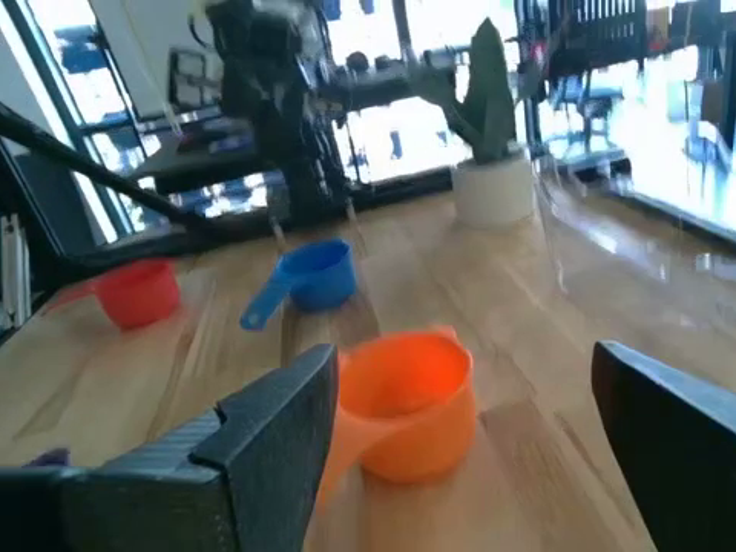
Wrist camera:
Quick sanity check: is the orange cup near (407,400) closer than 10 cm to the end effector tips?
no

